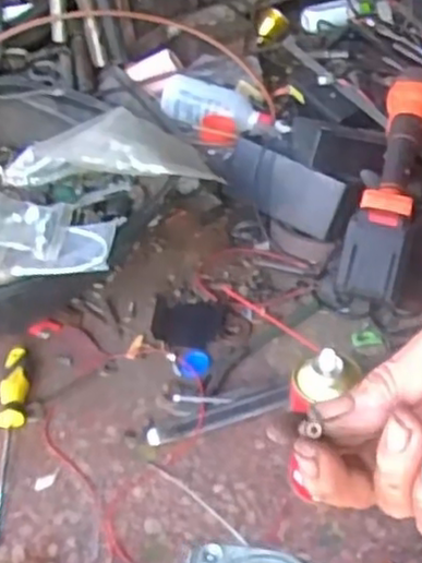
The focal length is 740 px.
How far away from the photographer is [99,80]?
122.5 cm

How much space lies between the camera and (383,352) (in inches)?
35.64

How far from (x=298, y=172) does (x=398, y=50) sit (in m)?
0.376

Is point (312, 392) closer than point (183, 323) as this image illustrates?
Yes

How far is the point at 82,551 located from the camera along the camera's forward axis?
0.747 m

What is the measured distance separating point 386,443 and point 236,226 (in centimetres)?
81.6

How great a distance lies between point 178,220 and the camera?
1.103m

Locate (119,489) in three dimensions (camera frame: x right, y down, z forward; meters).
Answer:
(-0.089, 0.207, 0.788)

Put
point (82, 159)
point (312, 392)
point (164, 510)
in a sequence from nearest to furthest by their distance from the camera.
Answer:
point (312, 392) < point (164, 510) < point (82, 159)

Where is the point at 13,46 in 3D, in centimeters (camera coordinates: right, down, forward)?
(-31.6, -38.2, 122.6)

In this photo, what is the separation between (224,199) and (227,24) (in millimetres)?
415

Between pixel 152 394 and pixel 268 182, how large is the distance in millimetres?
341

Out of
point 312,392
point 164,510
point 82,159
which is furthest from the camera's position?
point 82,159

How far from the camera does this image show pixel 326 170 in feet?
3.227

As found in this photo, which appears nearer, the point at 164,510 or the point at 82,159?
the point at 164,510

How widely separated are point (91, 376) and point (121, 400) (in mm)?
55

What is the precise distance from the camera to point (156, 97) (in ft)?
4.130

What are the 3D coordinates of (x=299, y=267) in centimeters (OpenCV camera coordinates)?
(12.2, -2.0, 101.0)

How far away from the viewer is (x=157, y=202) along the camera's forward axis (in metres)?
0.934

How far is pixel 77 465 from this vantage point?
0.818 meters

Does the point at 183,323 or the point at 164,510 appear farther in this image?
the point at 183,323

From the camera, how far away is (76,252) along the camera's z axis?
0.843m

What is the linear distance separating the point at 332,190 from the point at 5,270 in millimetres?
433
